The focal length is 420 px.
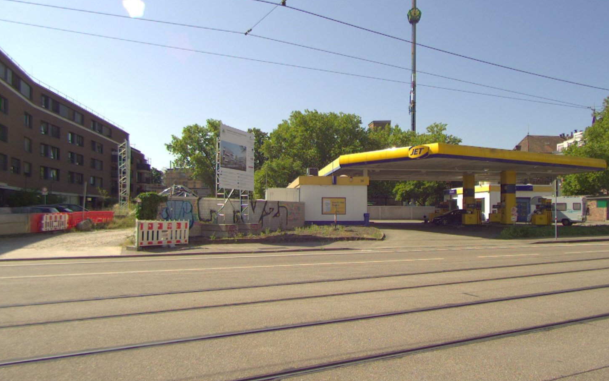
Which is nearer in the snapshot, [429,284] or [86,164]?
[429,284]

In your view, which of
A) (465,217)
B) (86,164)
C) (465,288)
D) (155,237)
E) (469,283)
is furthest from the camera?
(86,164)

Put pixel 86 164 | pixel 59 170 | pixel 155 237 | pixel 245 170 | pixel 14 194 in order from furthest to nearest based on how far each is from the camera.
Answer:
pixel 86 164
pixel 59 170
pixel 14 194
pixel 245 170
pixel 155 237

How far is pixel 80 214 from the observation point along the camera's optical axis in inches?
1035

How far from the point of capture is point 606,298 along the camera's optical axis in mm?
6916

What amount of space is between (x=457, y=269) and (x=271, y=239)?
10.4 meters

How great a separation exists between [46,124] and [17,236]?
4511 cm

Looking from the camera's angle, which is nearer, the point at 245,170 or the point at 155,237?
the point at 155,237

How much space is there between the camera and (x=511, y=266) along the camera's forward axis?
1077cm

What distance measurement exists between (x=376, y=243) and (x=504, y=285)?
10.6 m

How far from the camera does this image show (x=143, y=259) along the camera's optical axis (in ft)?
40.2

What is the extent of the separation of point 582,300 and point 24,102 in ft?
197

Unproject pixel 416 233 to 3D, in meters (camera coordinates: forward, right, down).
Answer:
(24.33, 6.57, 2.45)

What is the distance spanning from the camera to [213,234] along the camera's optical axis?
63.2 ft

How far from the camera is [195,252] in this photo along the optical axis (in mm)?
14853

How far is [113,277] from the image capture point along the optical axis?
869 centimetres

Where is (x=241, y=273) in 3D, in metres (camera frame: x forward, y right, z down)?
(9.34, -1.42, 1.81)

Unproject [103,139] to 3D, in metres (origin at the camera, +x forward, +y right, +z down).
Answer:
(76.42, -36.84, -8.94)

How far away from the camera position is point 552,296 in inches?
278

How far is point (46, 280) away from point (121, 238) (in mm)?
10724

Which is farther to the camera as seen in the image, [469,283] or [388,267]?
[388,267]

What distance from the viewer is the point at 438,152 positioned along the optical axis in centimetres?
2683

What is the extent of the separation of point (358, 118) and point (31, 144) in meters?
51.0
